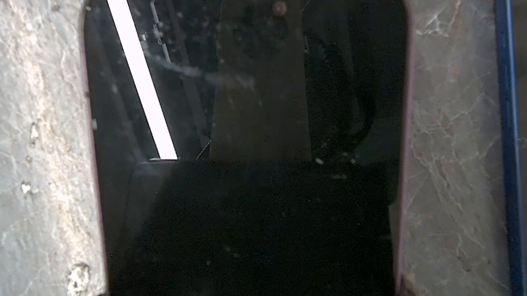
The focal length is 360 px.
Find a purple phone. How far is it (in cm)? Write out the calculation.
Location: (248, 71)
Opposite edges: (99, 205), (402, 203)
Span in the image = sqrt((402 - 99)^2 + (205 - 203)^2) = 303 px
Actual span ≈ 6.8 cm
Depth = focal length * actual span / span in the image = 360 * 6.8 / 303 = 8.1 cm
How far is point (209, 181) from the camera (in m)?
0.08
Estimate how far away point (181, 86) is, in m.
0.08
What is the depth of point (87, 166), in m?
0.14
